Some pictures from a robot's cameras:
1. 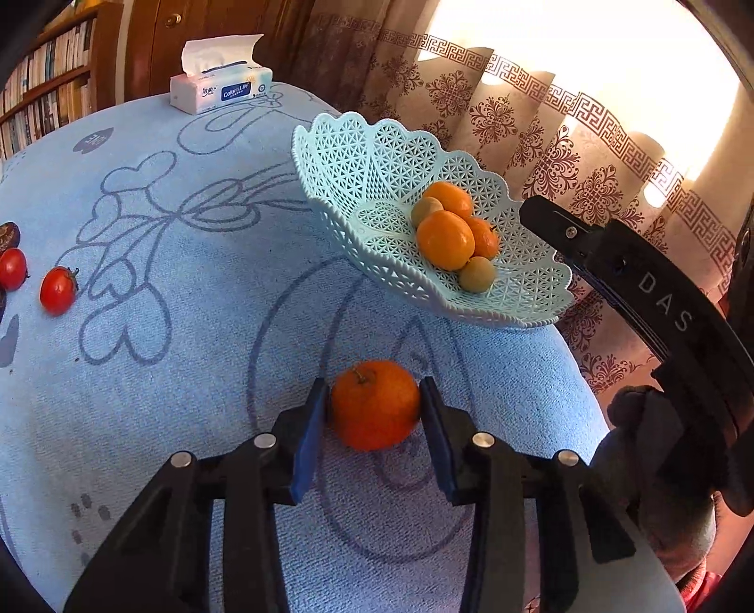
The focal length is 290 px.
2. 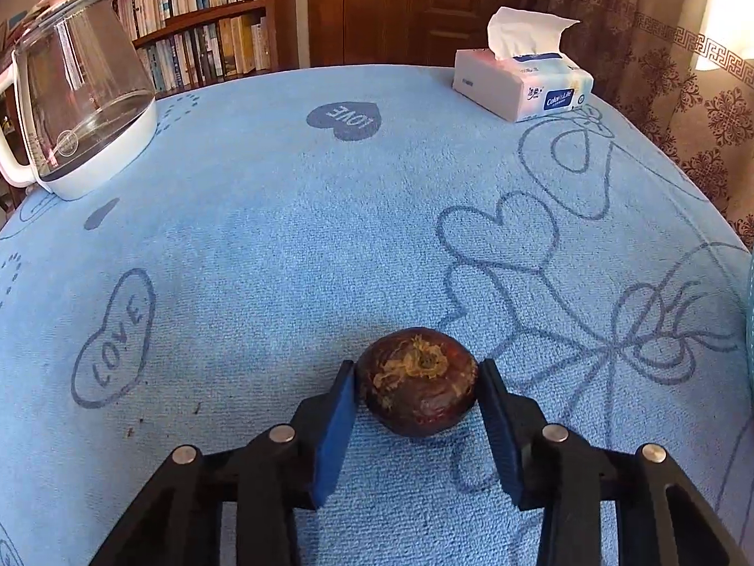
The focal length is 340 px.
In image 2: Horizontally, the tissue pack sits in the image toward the right.
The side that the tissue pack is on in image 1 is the left.
